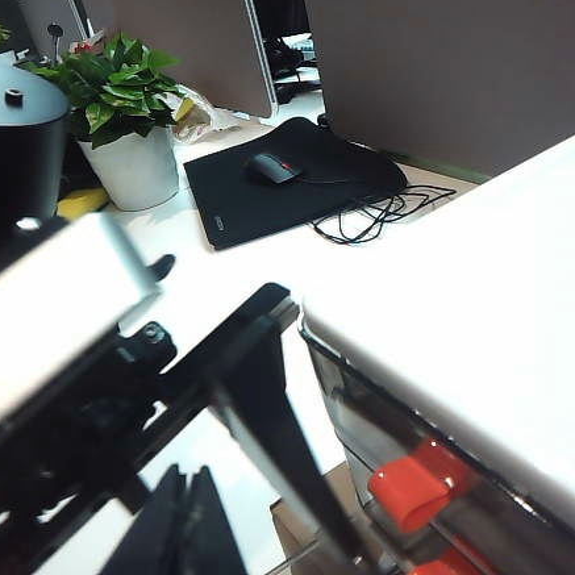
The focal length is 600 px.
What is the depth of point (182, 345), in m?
0.638
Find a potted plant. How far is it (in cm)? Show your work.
Pixel: (115, 87)
Opposite edges: (80, 143), (175, 84)
Span in the image = sqrt((175 - 80)**2 + (143 - 84)**2) = 112 px
Real span ~ 17.8 cm
Depth = focal length * real span / span in the image = 600 * 17.8 / 112 = 95.4 cm
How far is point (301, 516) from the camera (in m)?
0.199
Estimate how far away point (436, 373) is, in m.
0.152
